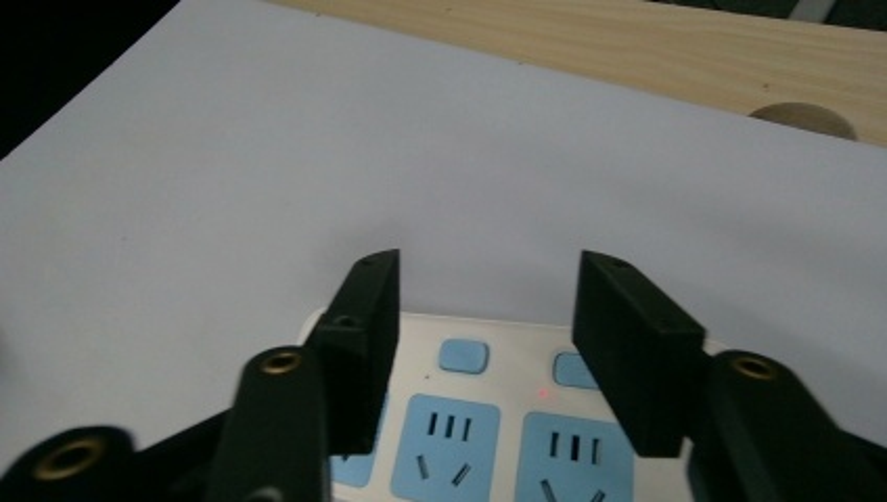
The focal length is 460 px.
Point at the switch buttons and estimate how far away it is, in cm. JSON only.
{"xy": [465, 354], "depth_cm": 16.7}
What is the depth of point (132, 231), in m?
0.311
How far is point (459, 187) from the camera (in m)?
0.243
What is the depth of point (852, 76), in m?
0.235
